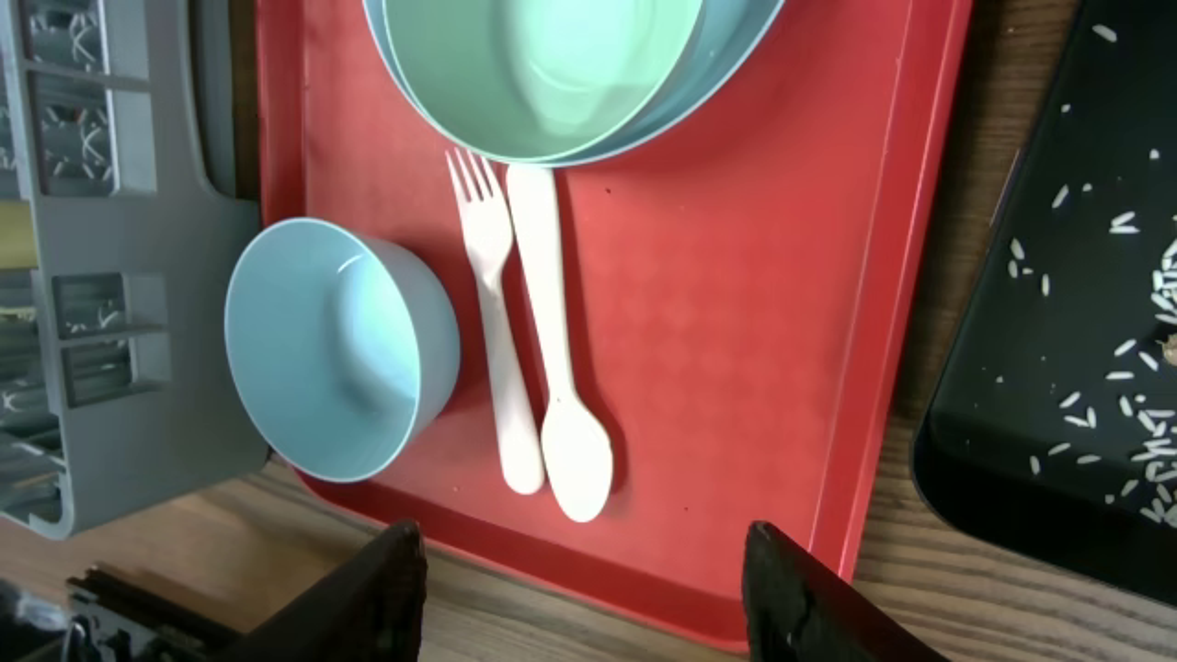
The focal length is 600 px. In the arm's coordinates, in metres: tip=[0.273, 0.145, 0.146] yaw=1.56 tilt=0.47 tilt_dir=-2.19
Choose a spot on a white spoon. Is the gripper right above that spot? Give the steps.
White spoon: pixel (574, 438)
Spot straight below the gripper: (733, 359)
Error right in the image ~ -0.065 m
Error up in the image ~ -0.040 m
Image right, in the arm's axes = (cos(yaw), sin(yaw)) = (cos(1.56), sin(1.56)) = (0.011, 1.000)
Image up, in the arm's axes = (-sin(yaw), cos(yaw)) = (-1.000, 0.011)
Move = error right * image right + error up * image up = -0.065 * (0.011, 1.000) + (-0.040) * (-1.000, 0.011) = (0.039, -0.065) m
Goal = tip + move = (0.273, 0.145) + (0.039, -0.065) = (0.312, 0.080) m
Length of the move = sqrt(0.039**2 + (-0.065)**2) = 0.076 m
Lined up (within 0.02 m)? 0.076 >= 0.02, so no
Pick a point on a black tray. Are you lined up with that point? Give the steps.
Black tray: pixel (1036, 341)
Spot straight below the gripper: (733, 359)
Error right in the image ~ 0.097 m
Error up in the image ~ 0.015 m
Image right, in the arm's axes = (cos(yaw), sin(yaw)) = (cos(1.56), sin(1.56)) = (0.011, 1.000)
Image up, in the arm's axes = (-sin(yaw), cos(yaw)) = (-1.000, 0.011)
Move = error right * image right + error up * image up = 0.097 * (0.011, 1.000) + 0.015 * (-1.000, 0.011) = (-0.014, 0.097) m
Goal = tip + move = (0.273, 0.145) + (-0.014, 0.097) = (0.259, 0.242) m
Length of the move = sqrt((-0.014)**2 + 0.097**2) = 0.098 m
Lined up (within 0.02 m)? 0.098 >= 0.02, so no
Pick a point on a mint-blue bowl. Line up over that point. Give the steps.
Mint-blue bowl: pixel (341, 322)
Spot straight below the gripper: (733, 359)
Error right in the image ~ -0.205 m
Error up in the image ~ 0.001 m
Image right, in the arm's axes = (cos(yaw), sin(yaw)) = (cos(1.56), sin(1.56)) = (0.011, 1.000)
Image up, in the arm's axes = (-sin(yaw), cos(yaw)) = (-1.000, 0.011)
Move = error right * image right + error up * image up = -0.205 * (0.011, 1.000) + 0.001 * (-1.000, 0.011) = (-0.003, -0.205) m
Goal = tip + move = (0.273, 0.145) + (-0.003, -0.205) = (0.270, -0.060) m
Length of the move = sqrt((-0.003)**2 + (-0.205)**2) = 0.205 m
Lined up before moving (within 0.02 m)? 0.205 >= 0.02, so no
